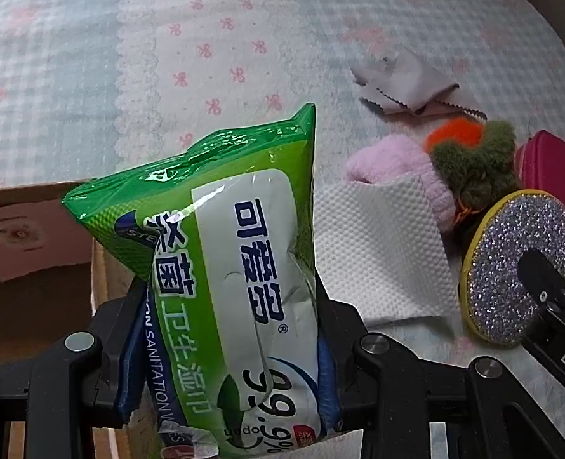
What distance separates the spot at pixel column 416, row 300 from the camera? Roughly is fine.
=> Approximately 0.26 meters.
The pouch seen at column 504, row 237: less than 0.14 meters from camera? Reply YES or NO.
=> NO.
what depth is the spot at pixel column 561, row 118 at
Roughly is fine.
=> It's roughly 0.34 meters from the lens.
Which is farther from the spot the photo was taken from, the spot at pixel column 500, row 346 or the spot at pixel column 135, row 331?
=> The spot at pixel column 500, row 346 is farther.
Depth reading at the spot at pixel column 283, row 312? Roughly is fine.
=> It's roughly 0.08 meters from the lens.
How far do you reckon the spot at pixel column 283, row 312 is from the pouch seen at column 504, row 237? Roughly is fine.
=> About 0.21 meters apart.
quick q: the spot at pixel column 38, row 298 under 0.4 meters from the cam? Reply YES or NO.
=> YES.
